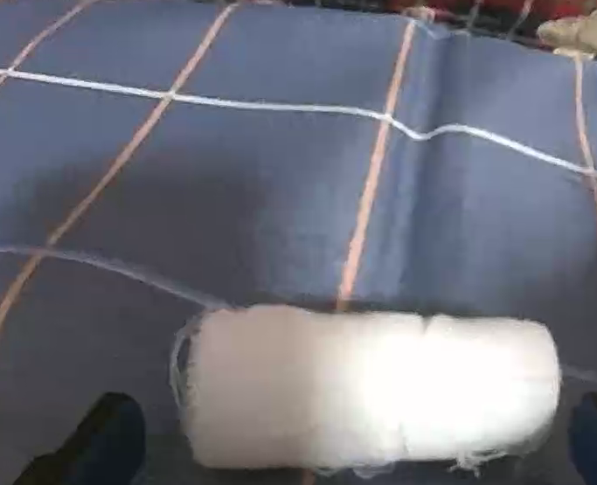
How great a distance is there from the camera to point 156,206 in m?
0.169

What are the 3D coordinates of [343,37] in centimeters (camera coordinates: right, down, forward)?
(2.0, -9.7, 23.9)

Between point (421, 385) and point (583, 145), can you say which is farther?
point (583, 145)

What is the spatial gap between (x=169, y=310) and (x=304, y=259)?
42 millimetres

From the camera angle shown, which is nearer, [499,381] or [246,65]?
[499,381]

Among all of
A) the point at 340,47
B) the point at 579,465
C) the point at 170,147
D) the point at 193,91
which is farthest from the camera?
the point at 340,47

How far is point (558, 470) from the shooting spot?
4.57 inches

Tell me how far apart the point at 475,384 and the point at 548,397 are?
0.018 m

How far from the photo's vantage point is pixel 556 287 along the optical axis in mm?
153

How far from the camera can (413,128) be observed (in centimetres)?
19.8

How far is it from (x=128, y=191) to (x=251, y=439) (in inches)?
4.04

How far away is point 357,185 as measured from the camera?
0.176 metres

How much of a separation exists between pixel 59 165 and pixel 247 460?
5.23 inches

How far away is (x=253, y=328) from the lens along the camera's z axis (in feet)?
0.359

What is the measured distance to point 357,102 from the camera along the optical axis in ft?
0.677

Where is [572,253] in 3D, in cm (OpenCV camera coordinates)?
(9.2, 0.4, 16.3)

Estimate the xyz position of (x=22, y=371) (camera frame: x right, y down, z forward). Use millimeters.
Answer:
(-74, 33, 125)

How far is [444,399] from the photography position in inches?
3.94

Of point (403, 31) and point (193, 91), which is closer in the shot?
point (193, 91)

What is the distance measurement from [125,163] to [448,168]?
0.116 meters

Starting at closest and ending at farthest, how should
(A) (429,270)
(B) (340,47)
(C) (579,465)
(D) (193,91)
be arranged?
(C) (579,465) < (A) (429,270) < (D) (193,91) < (B) (340,47)

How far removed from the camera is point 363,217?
0.548 ft
